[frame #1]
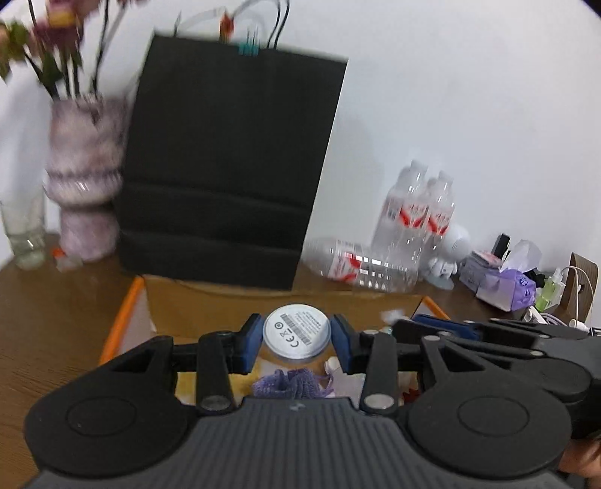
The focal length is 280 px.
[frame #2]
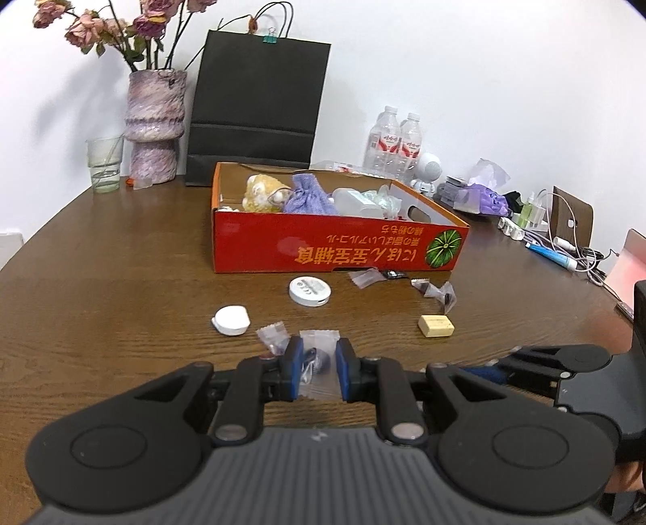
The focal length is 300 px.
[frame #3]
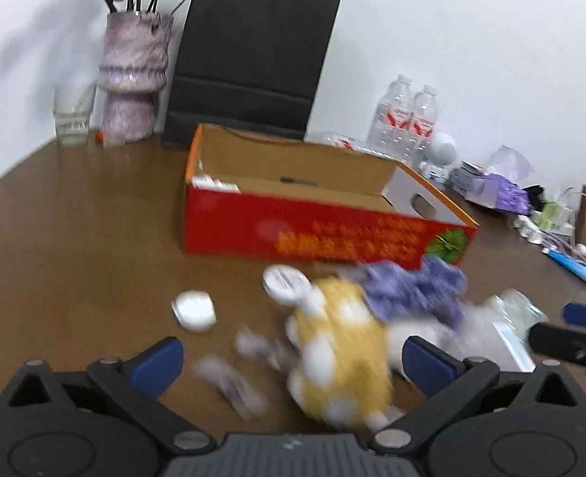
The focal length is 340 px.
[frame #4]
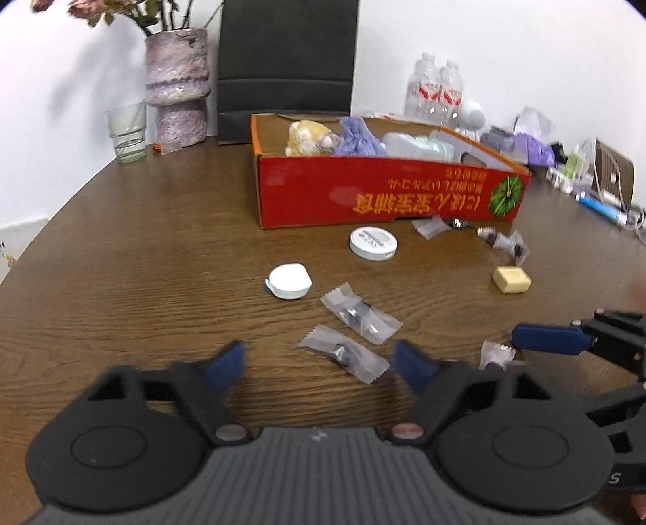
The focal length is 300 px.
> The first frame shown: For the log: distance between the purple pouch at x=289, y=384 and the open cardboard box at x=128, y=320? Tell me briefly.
~13.5 cm
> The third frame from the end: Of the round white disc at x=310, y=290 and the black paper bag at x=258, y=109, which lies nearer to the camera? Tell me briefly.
That would be the round white disc.
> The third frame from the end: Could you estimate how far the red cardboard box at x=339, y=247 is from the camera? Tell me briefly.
It's about 33.3 cm away.
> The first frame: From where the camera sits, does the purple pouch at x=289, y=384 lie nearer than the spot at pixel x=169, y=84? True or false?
true
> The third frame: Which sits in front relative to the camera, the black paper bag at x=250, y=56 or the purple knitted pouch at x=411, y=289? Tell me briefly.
The purple knitted pouch is in front.
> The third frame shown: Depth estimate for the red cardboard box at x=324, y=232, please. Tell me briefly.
33.0 cm, roughly.
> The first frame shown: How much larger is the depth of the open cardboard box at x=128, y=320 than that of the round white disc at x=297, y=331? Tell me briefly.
The open cardboard box at x=128, y=320 sits 4.5 cm further back.
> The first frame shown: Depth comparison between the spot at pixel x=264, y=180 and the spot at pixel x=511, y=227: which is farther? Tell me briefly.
My answer is the spot at pixel x=511, y=227.
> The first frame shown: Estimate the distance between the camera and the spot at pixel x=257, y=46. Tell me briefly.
Estimated at 27.5 cm.
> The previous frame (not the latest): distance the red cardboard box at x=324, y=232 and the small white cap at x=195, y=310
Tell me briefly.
Looks like 14.7 cm.
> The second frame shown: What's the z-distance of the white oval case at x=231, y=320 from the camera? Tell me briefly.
About 23.4 cm from the camera.
